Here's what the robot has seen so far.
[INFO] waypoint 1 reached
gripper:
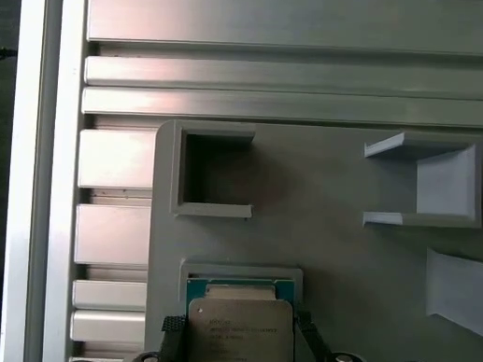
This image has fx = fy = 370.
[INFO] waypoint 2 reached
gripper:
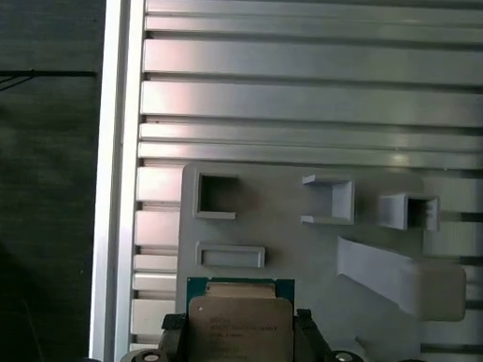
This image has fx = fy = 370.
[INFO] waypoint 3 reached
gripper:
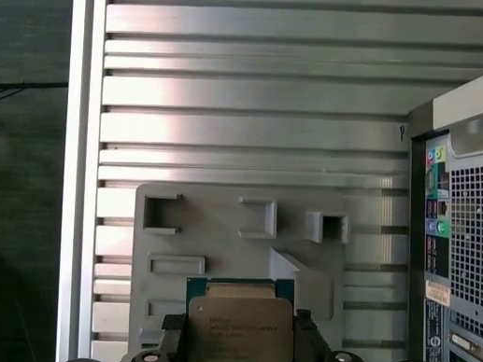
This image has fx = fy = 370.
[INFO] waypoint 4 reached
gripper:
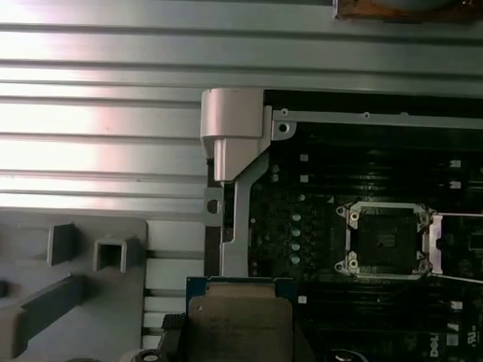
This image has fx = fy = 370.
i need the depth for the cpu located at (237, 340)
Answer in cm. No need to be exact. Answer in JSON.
{"value_cm": 15}

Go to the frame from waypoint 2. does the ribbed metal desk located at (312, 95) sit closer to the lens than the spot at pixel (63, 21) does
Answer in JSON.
{"value": true}

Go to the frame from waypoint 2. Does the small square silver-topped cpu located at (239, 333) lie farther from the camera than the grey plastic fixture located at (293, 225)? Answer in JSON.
{"value": false}

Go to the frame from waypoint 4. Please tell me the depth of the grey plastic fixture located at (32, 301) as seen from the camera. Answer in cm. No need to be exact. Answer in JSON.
{"value_cm": 27}

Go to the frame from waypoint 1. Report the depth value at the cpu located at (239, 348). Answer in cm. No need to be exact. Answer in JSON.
{"value_cm": 15}

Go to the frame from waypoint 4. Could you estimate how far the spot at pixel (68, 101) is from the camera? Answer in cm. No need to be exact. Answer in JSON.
{"value_cm": 39}

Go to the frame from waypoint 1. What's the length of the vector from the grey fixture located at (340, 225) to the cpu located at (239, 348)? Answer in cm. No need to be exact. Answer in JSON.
{"value_cm": 8}

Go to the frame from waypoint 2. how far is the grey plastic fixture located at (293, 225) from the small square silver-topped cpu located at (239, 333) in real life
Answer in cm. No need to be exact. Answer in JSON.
{"value_cm": 19}

